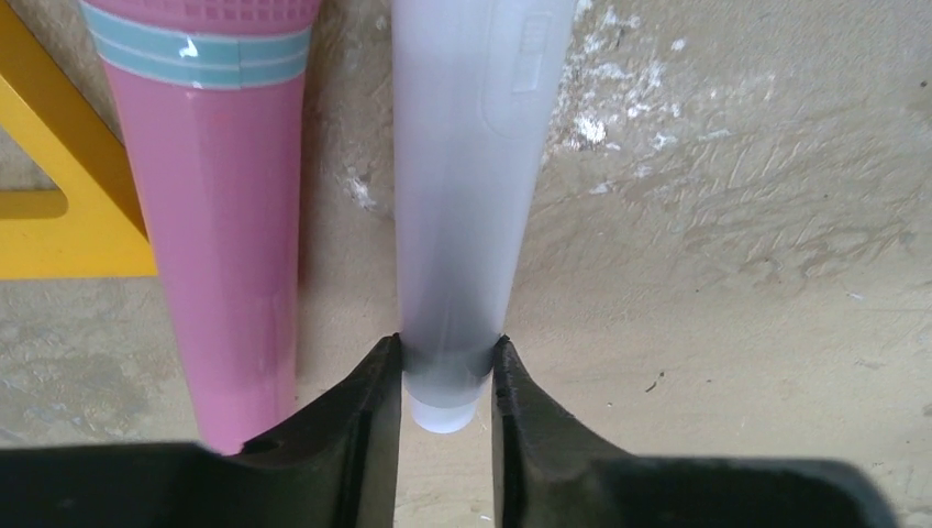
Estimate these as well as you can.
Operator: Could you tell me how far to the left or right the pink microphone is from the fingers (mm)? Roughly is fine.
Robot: 36 left
